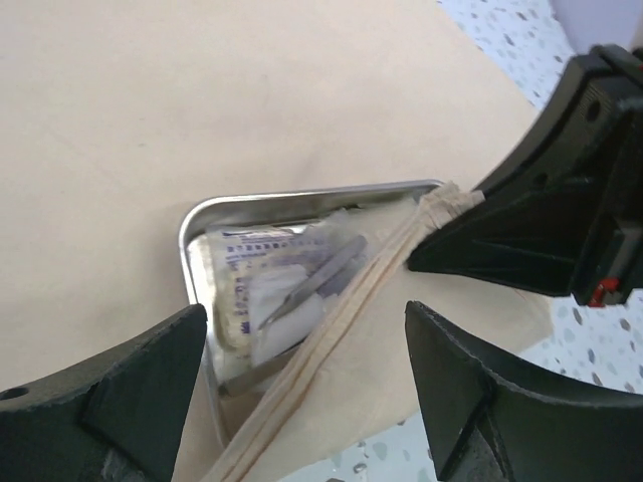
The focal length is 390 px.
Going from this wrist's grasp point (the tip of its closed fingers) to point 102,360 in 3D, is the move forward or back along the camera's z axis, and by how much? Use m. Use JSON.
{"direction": "back", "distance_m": 0.057}

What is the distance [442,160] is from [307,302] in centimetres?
24.4

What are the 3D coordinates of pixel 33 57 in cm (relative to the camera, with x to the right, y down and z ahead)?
(-19.3, -12.2, 25.4)

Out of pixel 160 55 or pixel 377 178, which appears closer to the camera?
pixel 160 55

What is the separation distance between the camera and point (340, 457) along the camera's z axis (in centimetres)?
27.0

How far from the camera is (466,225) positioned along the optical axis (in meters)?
0.192

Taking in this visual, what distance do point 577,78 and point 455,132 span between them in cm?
29.7

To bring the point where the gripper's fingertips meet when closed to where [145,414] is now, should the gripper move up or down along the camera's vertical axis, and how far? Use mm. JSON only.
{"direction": "down", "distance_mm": 17}

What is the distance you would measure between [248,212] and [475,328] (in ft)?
0.563

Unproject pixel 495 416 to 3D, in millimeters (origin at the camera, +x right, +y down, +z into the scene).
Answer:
(32, 33, 74)

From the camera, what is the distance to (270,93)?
13.21 inches

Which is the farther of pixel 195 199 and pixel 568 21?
pixel 568 21

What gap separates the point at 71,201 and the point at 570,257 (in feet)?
0.925

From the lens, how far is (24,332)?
21.0 centimetres

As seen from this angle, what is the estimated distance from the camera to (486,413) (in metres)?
0.078

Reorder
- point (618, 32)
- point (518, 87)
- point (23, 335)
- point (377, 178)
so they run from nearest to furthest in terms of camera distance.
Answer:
point (23, 335) → point (377, 178) → point (518, 87) → point (618, 32)

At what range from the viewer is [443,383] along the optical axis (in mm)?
104

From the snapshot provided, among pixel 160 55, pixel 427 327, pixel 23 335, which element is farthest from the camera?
pixel 160 55

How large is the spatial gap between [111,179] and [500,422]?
10.35 inches

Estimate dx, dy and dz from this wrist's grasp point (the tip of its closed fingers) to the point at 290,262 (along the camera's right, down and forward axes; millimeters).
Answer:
(-17, -12, 120)

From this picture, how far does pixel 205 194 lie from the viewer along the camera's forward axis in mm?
281

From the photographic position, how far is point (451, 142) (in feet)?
1.428

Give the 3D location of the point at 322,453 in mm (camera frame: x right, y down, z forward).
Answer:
(-3, 112, 209)

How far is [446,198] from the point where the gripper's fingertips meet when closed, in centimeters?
10.3

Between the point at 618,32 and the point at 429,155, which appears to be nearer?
the point at 429,155

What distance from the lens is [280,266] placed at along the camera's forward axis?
10.42 inches

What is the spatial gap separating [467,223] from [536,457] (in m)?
0.142
